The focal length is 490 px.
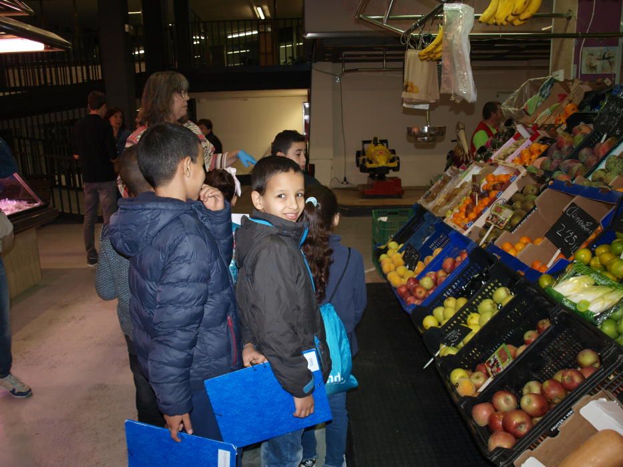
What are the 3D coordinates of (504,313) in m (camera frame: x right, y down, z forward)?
(0.99, 0.41, 2.54)

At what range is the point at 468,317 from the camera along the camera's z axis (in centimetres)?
293

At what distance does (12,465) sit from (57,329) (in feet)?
6.03

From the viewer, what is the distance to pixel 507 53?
359 inches

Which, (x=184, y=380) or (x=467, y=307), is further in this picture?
(x=467, y=307)

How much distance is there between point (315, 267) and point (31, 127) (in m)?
10.8

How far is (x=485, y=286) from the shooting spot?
295 centimetres

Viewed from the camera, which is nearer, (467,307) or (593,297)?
(593,297)

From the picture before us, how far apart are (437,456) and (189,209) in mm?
1843

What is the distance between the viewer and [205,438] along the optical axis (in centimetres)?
157

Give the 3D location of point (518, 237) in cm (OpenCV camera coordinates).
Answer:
(136, 2, 323)

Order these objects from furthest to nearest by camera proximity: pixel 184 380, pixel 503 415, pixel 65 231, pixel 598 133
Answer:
1. pixel 65 231
2. pixel 598 133
3. pixel 503 415
4. pixel 184 380

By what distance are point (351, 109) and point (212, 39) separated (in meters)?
4.99

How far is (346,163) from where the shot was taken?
11.6 meters

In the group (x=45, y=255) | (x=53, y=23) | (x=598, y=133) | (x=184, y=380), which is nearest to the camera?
(x=184, y=380)

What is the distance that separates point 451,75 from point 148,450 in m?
2.88

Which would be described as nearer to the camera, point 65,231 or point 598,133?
point 598,133

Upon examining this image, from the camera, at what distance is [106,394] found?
329cm

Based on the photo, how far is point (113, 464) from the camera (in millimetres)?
2625

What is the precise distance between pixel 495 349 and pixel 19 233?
15.0 feet

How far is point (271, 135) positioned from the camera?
49.2ft

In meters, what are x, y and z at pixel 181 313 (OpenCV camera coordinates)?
(-0.42, 0.26, 1.61)

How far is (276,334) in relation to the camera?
169cm
